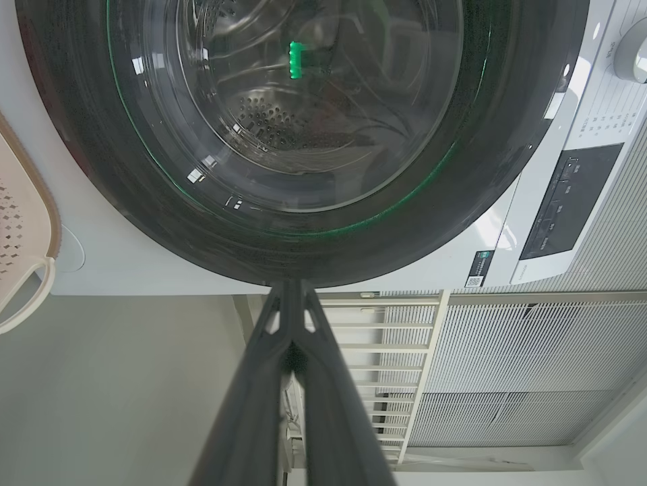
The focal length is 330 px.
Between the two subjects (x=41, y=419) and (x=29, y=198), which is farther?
(x=41, y=419)

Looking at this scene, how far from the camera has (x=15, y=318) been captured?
0.334m

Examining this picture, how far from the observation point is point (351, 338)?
1740 mm

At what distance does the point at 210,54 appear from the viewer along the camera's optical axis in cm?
32.2

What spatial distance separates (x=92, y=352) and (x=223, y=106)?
58.4 centimetres

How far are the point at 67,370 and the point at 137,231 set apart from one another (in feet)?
1.260

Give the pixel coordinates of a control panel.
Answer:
[567, 202]

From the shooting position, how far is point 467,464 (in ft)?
6.838

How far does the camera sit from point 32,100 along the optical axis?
32.1 cm

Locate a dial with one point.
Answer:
(644,47)

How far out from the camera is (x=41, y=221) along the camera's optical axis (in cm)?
36.6

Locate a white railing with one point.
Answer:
(399, 351)

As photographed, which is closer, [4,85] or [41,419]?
[4,85]

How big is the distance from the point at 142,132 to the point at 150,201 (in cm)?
7.3

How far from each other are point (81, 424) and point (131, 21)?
0.713m

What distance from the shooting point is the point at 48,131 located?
0.336 meters

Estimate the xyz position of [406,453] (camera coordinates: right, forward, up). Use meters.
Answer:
(0.565, 2.195, -1.424)

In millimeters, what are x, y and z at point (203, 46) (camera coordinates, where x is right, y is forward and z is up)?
(-118, 318, 194)

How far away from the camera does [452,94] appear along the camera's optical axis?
32.7cm
